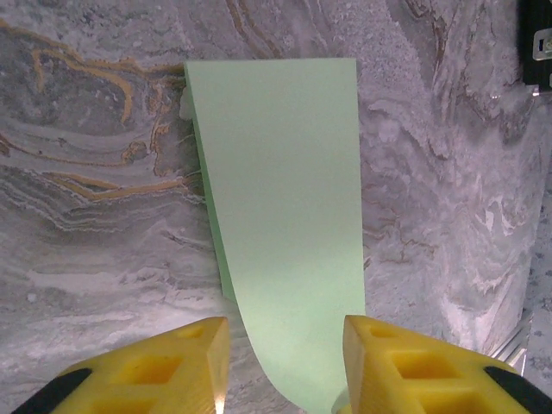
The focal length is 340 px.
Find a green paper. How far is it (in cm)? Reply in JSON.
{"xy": [277, 121], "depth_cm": 15.3}
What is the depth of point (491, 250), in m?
0.398
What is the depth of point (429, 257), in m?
0.291
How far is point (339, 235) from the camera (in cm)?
19.4
